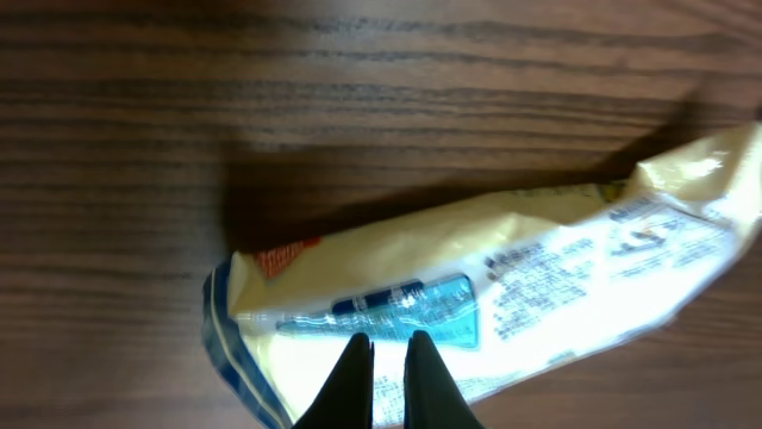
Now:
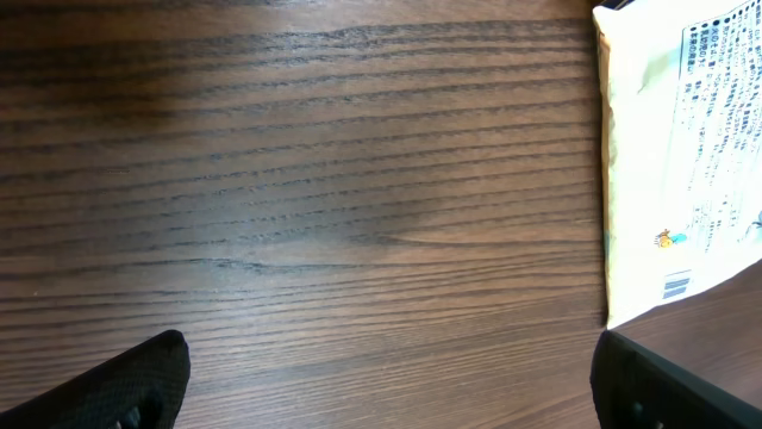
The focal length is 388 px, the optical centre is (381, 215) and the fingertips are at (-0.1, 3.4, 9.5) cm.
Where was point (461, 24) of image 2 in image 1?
[554, 95]
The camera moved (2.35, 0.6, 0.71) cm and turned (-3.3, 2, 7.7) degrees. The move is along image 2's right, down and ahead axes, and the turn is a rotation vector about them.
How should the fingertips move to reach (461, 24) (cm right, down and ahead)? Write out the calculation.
In image 1: (554, 95)
Lens distortion: small
With the camera's turn undone = (554, 95) rotated by (3.3, -2, -7.7) degrees = (522, 50)
Shift in x = 522 - 461 = 61 px
Pixels from centre = 522 - 381 = 141 px
Depth = (focal length * move right - pixels from centre * move ahead) / shift = (388 * 2.35 - 141 * 0.71) / 61 = (911.8 - 100.11) / 61 = 811.69 / 61 = 13.3 cm
Right of the camera = (x - centre x) * depth / focal length = (461 - 381) * 13.3 / 388 = 2.7 cm
Down from the camera = (y - centre y) * depth / focal length = (24 - 215) * 13.3 / 388 = -6.5 cm
Offset = (right, down, depth) - fingertips = (2.7, -6.5, 13.3) - (-0.1, 3.4, 9.5) = (2.8, -9.9, 3.8) cm
Would closing now pinch that exact spot? no
